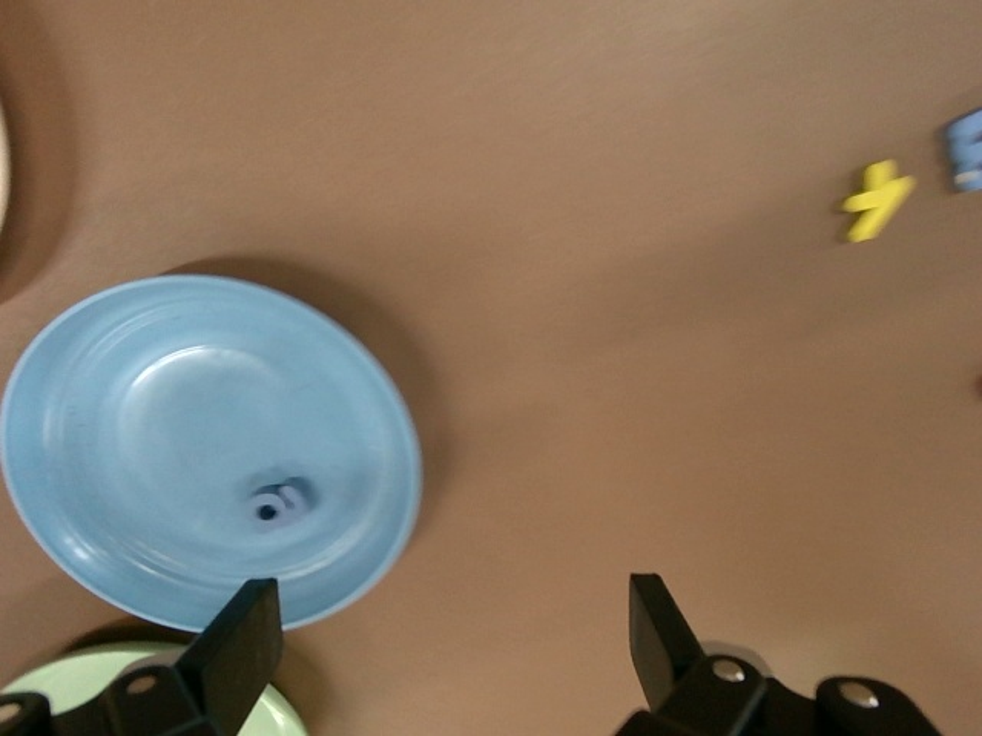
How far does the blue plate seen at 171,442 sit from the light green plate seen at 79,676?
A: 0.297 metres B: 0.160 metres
B
